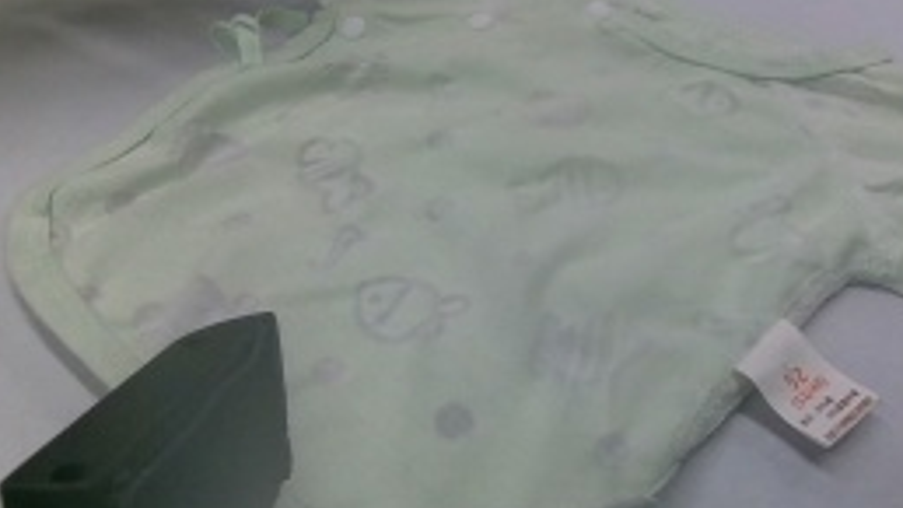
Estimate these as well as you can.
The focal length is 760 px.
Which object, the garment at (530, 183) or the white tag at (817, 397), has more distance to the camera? the garment
